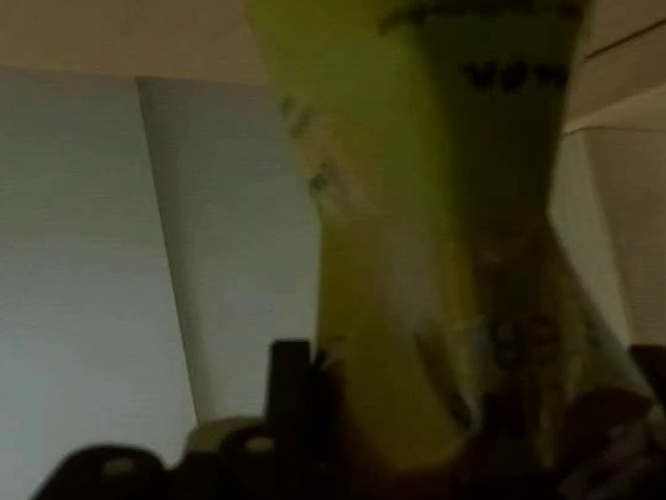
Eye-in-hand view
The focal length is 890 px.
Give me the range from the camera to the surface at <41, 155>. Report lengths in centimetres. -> 52.5 cm
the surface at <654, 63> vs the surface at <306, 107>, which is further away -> the surface at <654, 63>
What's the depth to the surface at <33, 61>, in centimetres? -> 19.5 cm
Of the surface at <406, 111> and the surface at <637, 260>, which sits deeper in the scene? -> the surface at <637, 260>
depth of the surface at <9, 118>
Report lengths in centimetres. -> 51.3 cm
